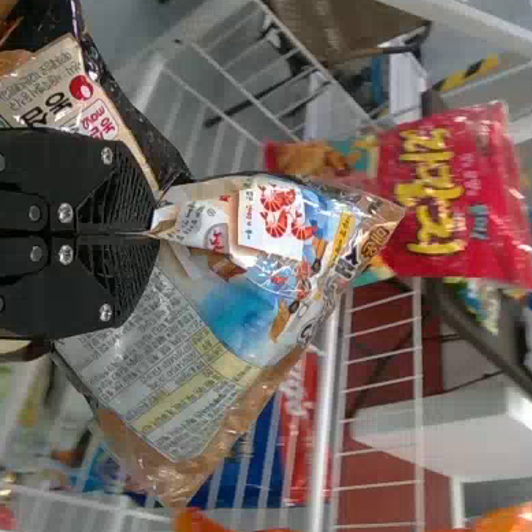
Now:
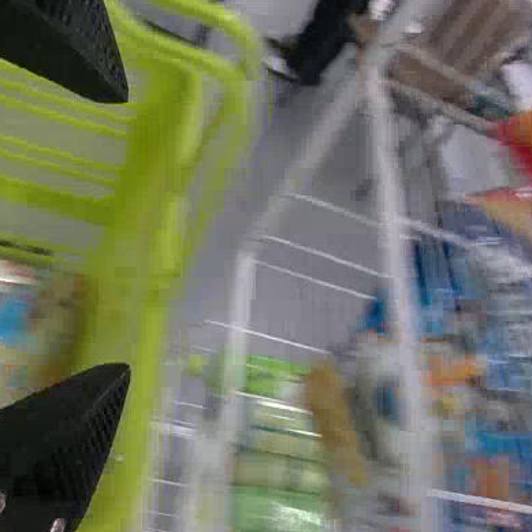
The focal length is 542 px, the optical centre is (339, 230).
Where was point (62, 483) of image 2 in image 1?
on the gripper
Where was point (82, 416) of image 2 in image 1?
on the gripper
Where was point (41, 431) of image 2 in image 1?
on the gripper
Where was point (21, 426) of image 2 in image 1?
on the gripper
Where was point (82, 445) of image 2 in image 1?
on the gripper
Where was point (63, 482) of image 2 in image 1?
on the gripper
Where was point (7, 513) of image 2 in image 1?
on the gripper
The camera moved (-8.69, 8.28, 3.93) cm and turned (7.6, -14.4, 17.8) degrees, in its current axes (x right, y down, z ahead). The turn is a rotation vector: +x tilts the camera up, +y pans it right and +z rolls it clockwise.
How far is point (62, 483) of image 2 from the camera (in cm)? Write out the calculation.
In image 1: it moves with the camera, so can't triangulate
Depth ≈ 11.4 cm
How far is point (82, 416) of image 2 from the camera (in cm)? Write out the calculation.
In image 1: it moves with the camera, so can't triangulate
Depth ≈ 12.4 cm
